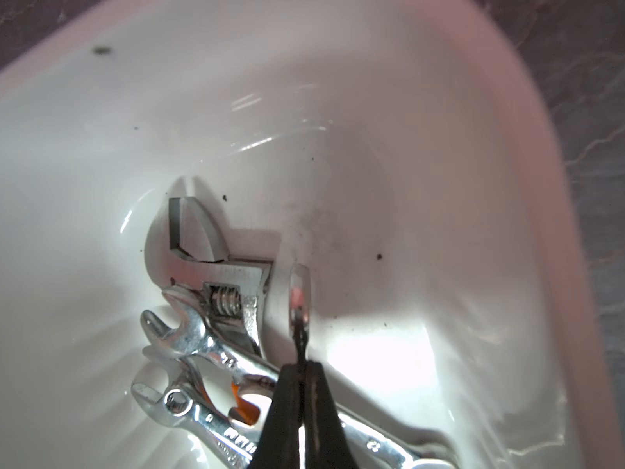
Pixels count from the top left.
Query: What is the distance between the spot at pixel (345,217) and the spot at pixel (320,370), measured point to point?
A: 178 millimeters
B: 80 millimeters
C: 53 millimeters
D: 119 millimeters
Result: C
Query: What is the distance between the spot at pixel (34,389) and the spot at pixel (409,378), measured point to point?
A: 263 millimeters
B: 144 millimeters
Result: B
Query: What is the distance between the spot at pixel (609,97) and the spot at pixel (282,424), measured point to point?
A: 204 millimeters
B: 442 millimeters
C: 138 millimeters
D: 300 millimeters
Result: C
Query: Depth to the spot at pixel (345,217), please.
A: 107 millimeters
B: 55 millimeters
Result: A
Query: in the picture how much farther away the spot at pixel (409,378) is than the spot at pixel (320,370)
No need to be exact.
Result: 27 millimeters
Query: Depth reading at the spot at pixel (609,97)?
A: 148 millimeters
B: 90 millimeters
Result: B
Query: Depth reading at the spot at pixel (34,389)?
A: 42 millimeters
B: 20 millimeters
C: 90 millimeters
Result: C
